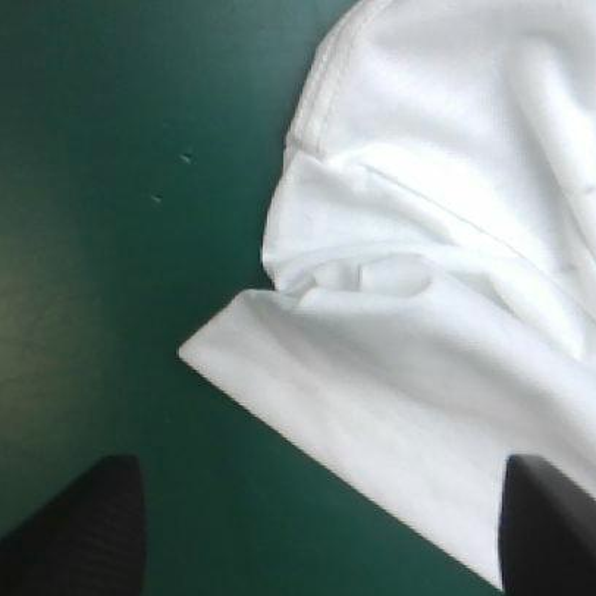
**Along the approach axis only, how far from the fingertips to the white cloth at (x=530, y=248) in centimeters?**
10.1 centimeters

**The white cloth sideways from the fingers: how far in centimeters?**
5.9 centimeters to the right

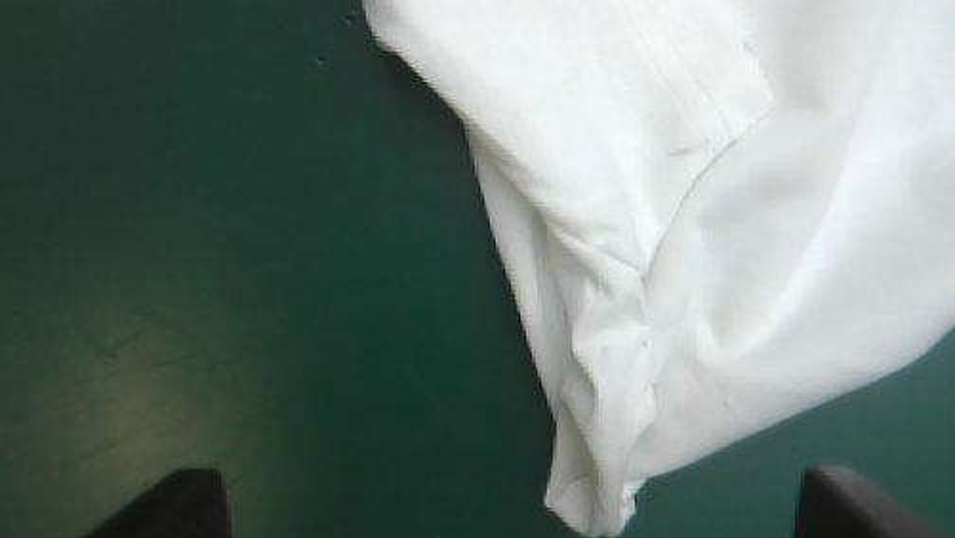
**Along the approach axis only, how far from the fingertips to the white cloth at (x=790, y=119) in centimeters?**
15.3 centimeters

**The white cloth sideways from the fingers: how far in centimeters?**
7.5 centimeters to the right

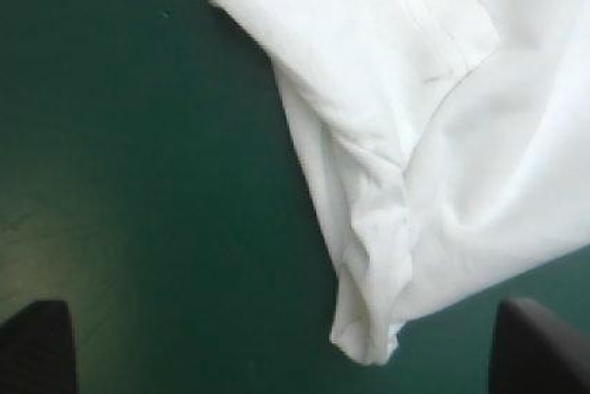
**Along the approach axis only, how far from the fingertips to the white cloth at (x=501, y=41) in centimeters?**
15.4 centimeters

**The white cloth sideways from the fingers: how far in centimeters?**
8.1 centimeters to the right

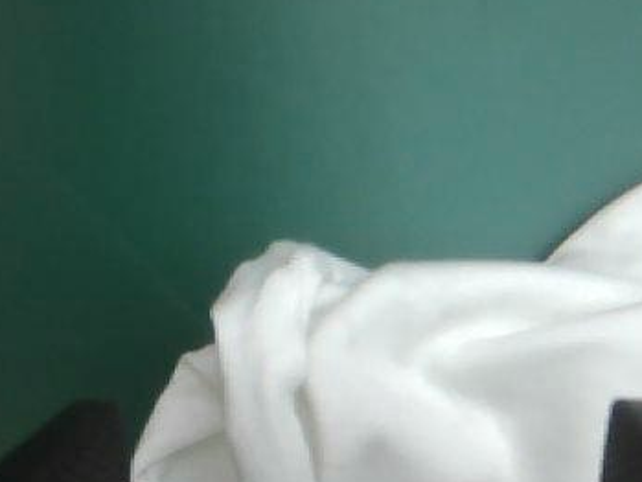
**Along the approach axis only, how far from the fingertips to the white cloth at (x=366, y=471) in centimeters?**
6.6 centimeters

